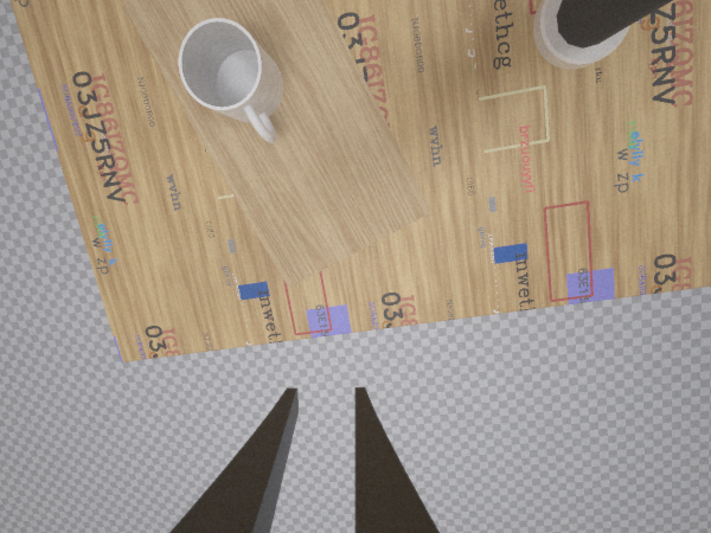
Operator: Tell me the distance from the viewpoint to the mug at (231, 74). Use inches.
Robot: approx. 17.2 in
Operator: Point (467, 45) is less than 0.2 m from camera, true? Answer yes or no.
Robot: no
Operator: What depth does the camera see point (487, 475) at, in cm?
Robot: approx. 127.4 cm
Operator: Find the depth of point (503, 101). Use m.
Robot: approx. 0.432 m
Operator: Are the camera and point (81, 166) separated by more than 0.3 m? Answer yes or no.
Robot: yes
